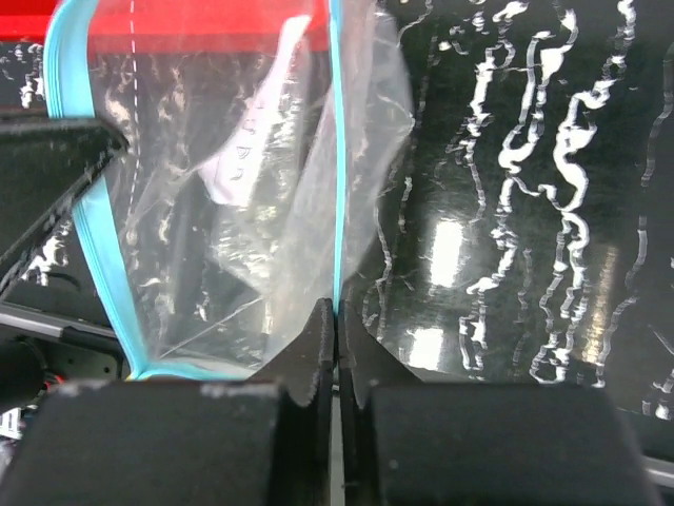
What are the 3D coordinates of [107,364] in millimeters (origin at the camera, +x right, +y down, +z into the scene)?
(-220, 101, 386)

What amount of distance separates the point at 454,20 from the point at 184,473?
36.2 cm

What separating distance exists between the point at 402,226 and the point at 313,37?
16.1 cm

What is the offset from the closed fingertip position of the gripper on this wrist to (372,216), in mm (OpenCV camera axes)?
(27, -53, 190)

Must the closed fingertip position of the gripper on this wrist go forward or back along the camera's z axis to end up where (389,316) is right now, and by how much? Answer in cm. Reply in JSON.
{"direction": "forward", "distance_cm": 19.4}

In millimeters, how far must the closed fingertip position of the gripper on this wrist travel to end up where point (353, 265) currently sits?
197

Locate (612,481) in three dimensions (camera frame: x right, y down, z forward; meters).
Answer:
(0.020, 0.016, 0.030)

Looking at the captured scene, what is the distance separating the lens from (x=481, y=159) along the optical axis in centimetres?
32.1

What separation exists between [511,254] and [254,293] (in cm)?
21.3

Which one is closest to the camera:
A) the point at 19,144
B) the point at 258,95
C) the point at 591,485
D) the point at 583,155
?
the point at 591,485

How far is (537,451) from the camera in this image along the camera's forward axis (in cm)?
3.1

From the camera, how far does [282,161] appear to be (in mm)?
333

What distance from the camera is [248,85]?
33.7cm

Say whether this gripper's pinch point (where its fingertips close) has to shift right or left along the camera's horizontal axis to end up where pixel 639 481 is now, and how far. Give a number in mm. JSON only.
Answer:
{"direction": "right", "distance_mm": 24}

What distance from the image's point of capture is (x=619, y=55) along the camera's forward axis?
0.977ft

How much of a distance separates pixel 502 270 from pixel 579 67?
16.0 centimetres

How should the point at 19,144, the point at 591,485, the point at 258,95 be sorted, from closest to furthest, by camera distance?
the point at 591,485
the point at 19,144
the point at 258,95

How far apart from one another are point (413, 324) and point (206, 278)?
0.183 m

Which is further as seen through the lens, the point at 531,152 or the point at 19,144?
the point at 531,152

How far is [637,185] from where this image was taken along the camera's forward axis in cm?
30.2

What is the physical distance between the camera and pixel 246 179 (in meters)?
0.340

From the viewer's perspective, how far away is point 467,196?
0.325 meters

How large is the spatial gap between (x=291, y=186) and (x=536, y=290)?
0.690 ft

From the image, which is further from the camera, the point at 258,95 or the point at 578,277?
the point at 258,95

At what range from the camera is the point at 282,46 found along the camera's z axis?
1.048ft

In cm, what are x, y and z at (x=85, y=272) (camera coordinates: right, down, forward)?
(-24.4, 1.4, 39.1)

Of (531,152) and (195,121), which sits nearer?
(531,152)
